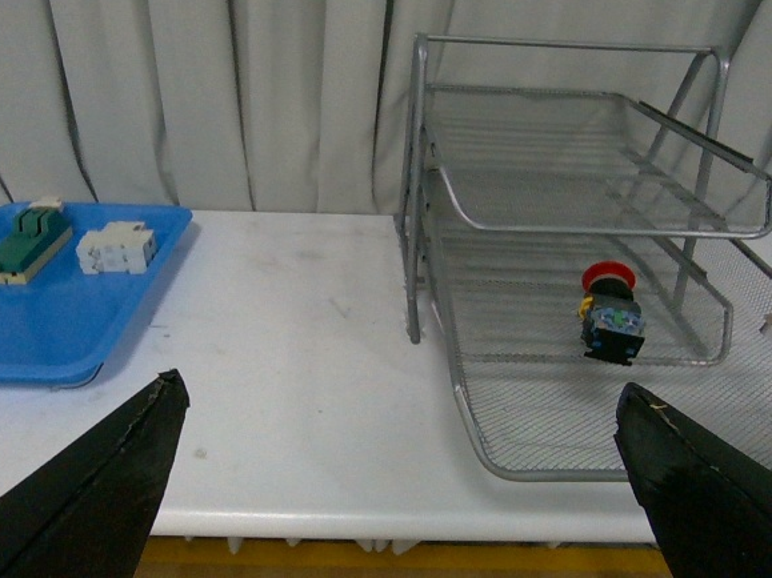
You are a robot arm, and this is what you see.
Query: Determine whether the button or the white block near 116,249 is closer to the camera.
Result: button
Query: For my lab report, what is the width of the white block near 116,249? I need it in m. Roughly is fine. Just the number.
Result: 0.08
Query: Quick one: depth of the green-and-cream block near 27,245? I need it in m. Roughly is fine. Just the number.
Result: 0.60
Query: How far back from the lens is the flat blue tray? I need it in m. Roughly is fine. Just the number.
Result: 0.54
